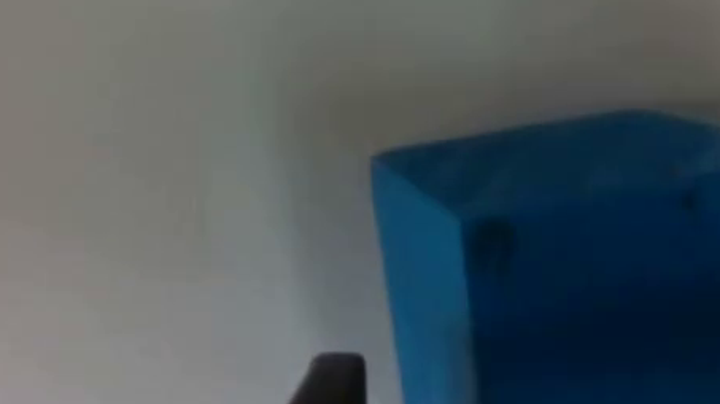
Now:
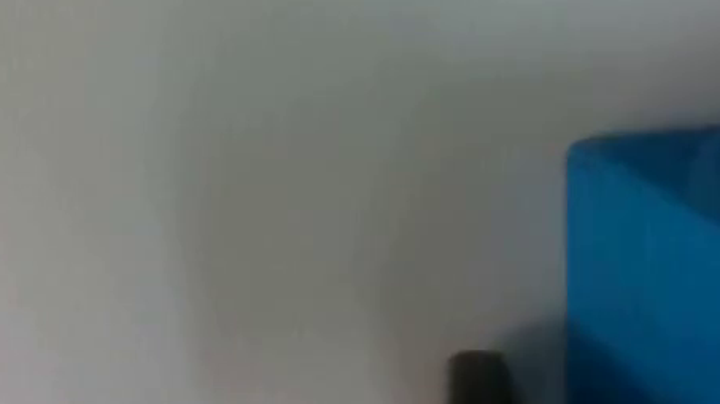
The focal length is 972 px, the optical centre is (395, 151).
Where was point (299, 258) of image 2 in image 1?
[175, 223]
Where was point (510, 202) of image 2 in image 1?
[339, 183]
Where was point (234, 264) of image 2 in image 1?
[124, 227]
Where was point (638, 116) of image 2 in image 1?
[434, 120]
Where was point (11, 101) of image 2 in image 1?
out of view
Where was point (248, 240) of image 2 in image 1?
[135, 208]
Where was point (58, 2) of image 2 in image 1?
out of view
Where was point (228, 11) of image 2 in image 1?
[122, 34]
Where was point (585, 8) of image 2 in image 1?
[393, 39]
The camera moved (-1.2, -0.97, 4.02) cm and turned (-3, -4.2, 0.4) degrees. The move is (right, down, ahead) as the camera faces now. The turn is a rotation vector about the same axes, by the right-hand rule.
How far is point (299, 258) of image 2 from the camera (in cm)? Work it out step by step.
In image 1: (175, 223)
Lens distortion: small
Without the rotation = (175, 223) rotated by (3, 4.2, -0.4) degrees = (250, 173)
Disparity in y = 173 - 258 = -85 px
Pixels from centre = 173 - 151 = 22 px
Depth = (focal length * move down - pixels from centre * move ahead) / disparity = (972 * (-0.97) - 22 * 4.02) / (-85) = (-942.84 - 88.44) / (-85) = -1031.28 / (-85) = 12.1 cm
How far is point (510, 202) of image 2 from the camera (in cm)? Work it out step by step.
In image 1: (339, 183)
Lens distortion: small
Without the rotation = (339, 183) rotated by (3, 4.2, -0.4) degrees = (410, 132)
Disparity in x = 410 - 510 = -100 px
Pixels from centre = 410 - 395 = 15 px
Depth = (focal length * move right - pixels from centre * move ahead) / disparity = (972 * (-1.2) - 15 * 4.02) / (-100) = (-1166.4 - 60.3) / (-100) = -1226.7 / (-100) = 12.3 cm
